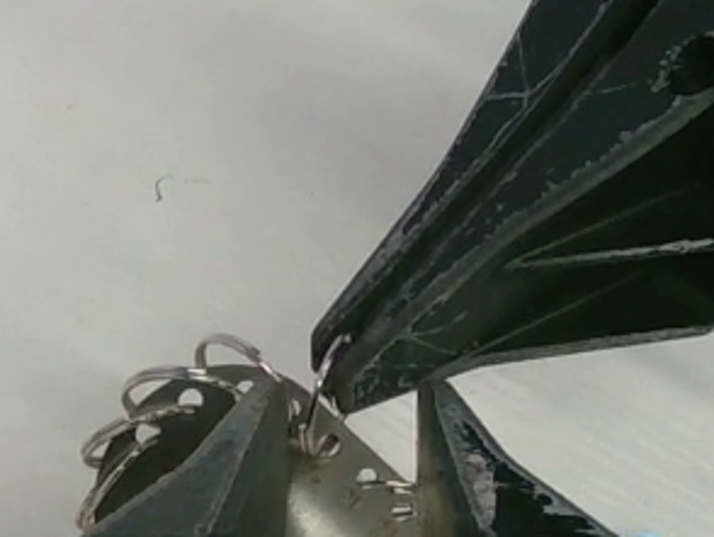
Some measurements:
Distance of point (x=110, y=13) from the lens? 12.9 inches
Distance of point (x=120, y=407) from the lens? 9.7 inches
Distance of point (x=486, y=285) from the lens? 6.4 inches
